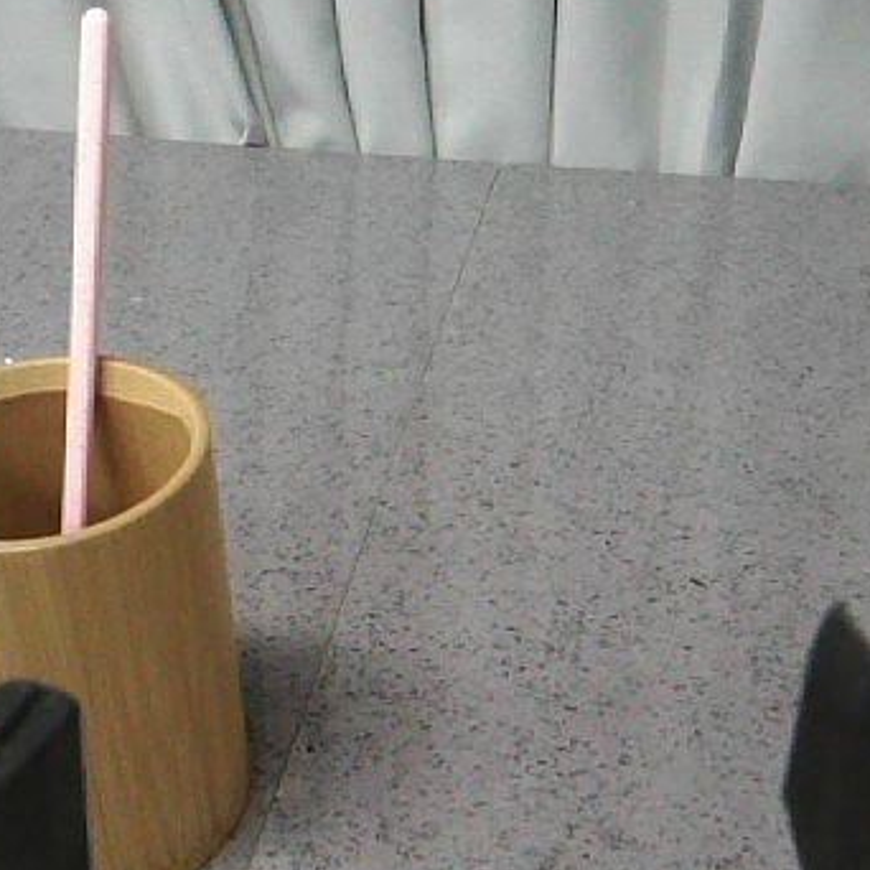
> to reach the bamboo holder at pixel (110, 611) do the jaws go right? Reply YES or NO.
NO
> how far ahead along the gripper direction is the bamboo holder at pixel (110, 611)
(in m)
0.158
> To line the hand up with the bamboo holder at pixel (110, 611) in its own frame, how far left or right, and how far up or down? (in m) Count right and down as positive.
(-0.072, 0.073)
